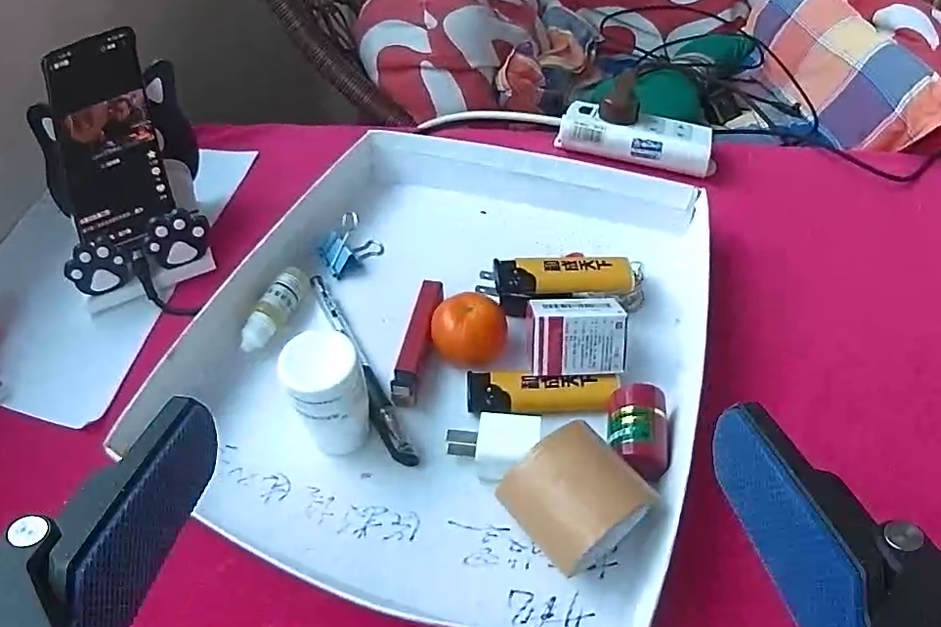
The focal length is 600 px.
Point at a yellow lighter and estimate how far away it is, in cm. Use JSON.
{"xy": [545, 391], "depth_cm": 29.8}
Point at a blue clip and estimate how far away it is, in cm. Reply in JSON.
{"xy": [339, 248], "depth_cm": 38.8}
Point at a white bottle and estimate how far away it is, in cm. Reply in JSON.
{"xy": [323, 391], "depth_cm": 24.7}
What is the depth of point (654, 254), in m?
0.39
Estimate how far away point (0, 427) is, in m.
0.28
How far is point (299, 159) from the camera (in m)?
0.50
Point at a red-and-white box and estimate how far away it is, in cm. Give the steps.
Position in the image: (577, 341)
Opposite edges: (530, 337), (626, 337)
Span in pixels = 626 − 530 = 96 px
Real span ≈ 5.0 cm
Distance from the camera = focal length × real span ÷ span in pixels = 600 × 5.0 ÷ 96 = 31.2 cm
